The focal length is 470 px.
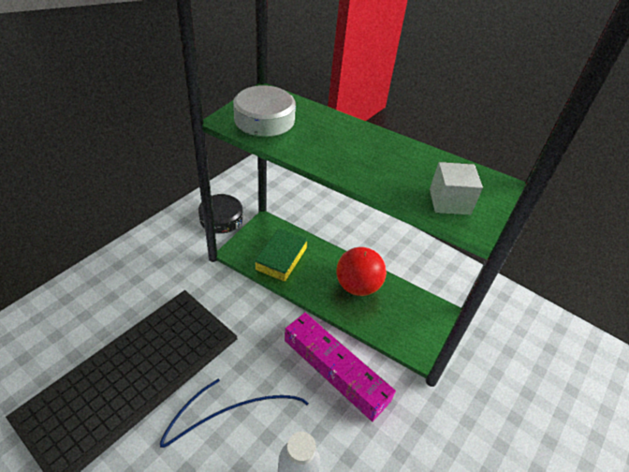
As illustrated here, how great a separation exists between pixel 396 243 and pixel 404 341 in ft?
0.75

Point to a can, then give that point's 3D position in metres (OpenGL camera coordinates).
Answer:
(225, 213), at (-0.170, 0.044, -0.895)

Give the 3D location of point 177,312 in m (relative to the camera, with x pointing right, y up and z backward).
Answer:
(-0.221, -0.123, -0.752)

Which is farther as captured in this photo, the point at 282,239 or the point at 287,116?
the point at 282,239

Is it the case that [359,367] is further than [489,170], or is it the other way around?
[359,367]

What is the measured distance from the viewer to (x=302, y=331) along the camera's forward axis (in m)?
0.72

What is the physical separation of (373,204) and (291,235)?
1.040 feet

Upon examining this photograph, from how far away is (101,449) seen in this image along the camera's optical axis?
60.4 centimetres

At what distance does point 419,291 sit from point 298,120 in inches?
14.49

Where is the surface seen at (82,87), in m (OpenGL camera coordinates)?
(-1.199, 0.769, -2.407)

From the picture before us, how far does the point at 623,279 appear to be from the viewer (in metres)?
1.75

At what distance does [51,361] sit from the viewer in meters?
0.69

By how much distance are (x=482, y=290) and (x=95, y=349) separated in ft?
1.86

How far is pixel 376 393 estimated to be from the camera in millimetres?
661

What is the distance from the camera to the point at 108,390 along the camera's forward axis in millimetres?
654

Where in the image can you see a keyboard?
(119, 385)

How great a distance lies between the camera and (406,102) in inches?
99.70

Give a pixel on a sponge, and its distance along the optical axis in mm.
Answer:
(281, 254), 830 mm

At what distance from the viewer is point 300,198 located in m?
0.99

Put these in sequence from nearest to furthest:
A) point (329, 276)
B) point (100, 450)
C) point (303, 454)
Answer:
1. point (303, 454)
2. point (100, 450)
3. point (329, 276)

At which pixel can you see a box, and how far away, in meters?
[339, 366], 0.685 meters
